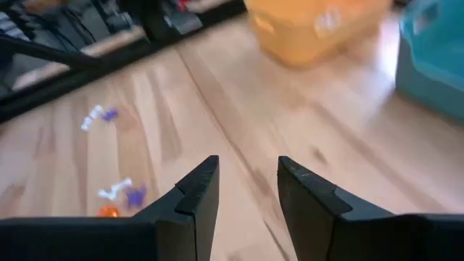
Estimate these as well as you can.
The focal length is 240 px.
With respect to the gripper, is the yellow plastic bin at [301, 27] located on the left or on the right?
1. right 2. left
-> 1. right
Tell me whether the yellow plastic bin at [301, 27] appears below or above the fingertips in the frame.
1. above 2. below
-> 1. above
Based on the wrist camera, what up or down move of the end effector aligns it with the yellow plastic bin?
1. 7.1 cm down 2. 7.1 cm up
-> 2. 7.1 cm up
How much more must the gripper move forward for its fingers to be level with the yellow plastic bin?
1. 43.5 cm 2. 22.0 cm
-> 2. 22.0 cm
